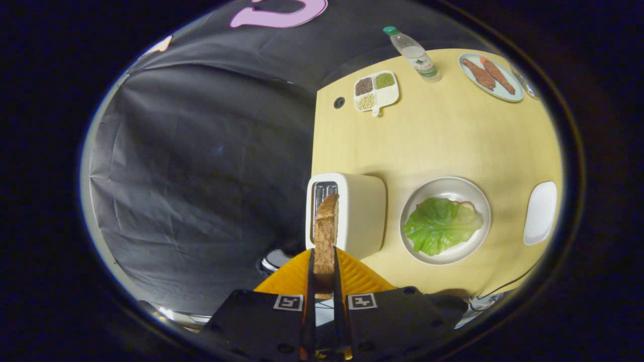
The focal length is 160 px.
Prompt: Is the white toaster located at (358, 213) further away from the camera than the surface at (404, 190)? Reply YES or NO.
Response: NO

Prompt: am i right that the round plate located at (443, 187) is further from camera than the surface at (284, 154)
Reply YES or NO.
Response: NO

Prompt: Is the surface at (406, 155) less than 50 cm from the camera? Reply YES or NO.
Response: YES

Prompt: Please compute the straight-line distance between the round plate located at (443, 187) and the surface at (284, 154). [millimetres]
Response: 700 mm

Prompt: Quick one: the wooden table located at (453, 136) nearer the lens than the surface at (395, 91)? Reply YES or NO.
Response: YES

